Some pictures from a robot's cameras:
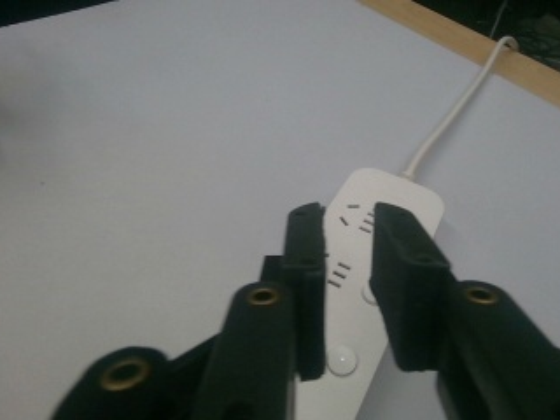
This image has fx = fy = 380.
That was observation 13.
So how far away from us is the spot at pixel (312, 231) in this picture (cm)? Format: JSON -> {"answer_cm": 9.0}
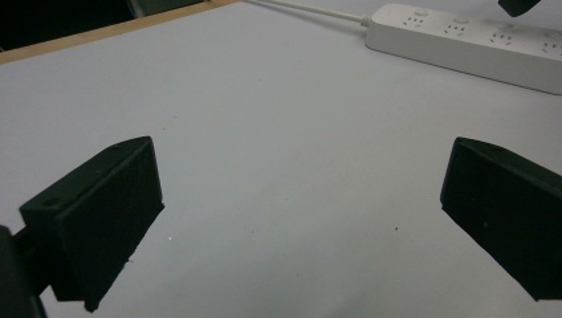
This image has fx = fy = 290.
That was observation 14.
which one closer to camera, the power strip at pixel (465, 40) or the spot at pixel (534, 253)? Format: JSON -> {"answer": "spot at pixel (534, 253)"}
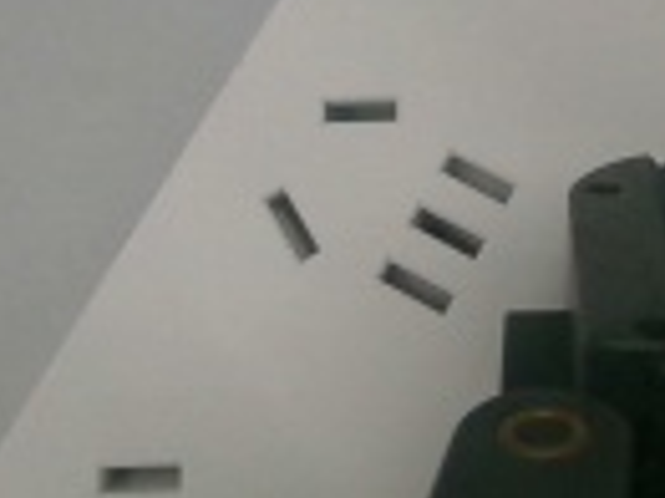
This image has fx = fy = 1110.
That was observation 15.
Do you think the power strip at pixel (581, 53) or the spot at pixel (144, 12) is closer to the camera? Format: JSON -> {"answer": "power strip at pixel (581, 53)"}
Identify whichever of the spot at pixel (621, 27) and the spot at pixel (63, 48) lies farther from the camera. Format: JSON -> {"answer": "spot at pixel (63, 48)"}
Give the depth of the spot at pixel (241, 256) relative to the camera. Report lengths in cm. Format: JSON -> {"answer_cm": 11.5}
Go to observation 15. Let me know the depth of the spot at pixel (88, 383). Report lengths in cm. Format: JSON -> {"answer_cm": 11.5}
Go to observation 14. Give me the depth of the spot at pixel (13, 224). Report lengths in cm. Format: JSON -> {"answer_cm": 19.5}
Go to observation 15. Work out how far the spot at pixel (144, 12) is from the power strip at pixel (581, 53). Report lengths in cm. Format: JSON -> {"answer_cm": 6.8}
